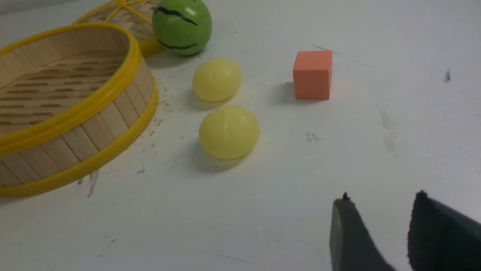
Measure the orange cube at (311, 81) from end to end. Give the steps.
True size ≈ 4.6 cm
Edges: (311, 99), (312, 51)
Size in the image = √((312 − 311)² + (99 − 51)²) = 48 px
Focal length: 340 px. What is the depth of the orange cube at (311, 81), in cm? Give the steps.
Depth = focal length × true size ÷ size in the image = 340 × 4.6 ÷ 48 = 32.6 cm
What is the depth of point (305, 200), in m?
0.259
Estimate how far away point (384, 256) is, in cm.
21.8
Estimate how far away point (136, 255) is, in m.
0.254
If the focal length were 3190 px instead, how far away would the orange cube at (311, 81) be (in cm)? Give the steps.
Depth = focal length × true size ÷ size in the image = 3190 × 4.6 ÷ 48 = 305.7 cm
